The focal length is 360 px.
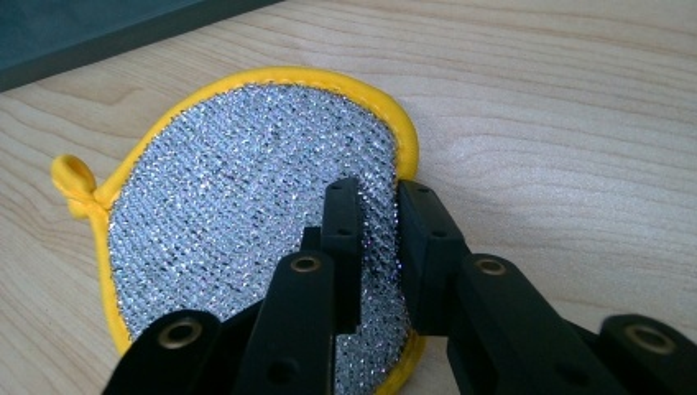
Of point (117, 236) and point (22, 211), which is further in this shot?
point (22, 211)

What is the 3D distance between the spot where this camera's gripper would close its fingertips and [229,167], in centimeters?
5.0

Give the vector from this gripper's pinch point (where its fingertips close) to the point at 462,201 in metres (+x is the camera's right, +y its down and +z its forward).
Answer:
(0.032, -0.005, 0.014)

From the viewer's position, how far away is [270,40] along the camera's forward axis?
0.157 meters

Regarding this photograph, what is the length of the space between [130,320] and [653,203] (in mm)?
166

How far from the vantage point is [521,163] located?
124 millimetres

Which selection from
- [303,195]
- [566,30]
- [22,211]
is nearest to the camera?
[303,195]

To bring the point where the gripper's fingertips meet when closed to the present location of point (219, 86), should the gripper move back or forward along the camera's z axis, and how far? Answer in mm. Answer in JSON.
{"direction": "forward", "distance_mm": 22}

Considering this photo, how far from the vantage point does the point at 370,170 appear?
0.103 m

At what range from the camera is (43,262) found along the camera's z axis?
0.533 ft

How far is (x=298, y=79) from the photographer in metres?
0.125

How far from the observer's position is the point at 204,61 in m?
0.163

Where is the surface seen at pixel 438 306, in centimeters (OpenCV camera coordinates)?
(2.0, 2.4, 7.8)

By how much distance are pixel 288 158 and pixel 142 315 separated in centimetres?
6.4

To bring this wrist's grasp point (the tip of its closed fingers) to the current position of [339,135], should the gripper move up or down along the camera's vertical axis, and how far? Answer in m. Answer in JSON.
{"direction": "up", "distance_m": 0.025}

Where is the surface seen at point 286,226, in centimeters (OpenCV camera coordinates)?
(-1.8, 0.8, 10.3)

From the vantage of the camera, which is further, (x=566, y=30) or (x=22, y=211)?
(x=22, y=211)

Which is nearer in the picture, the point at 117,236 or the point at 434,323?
the point at 434,323

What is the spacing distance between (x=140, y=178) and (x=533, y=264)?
13.8cm

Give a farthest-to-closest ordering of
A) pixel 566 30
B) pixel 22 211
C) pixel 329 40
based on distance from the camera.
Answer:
pixel 22 211 → pixel 329 40 → pixel 566 30

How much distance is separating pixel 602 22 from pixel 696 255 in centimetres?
8.3

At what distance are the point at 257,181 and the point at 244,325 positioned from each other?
0.054 m

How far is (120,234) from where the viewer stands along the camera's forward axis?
0.392ft

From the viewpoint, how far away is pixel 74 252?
6.28 inches

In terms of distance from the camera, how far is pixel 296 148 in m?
0.111

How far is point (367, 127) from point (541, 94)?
0.067 m

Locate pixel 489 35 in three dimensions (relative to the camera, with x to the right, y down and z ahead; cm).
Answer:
(5.3, -6.1, 13.4)
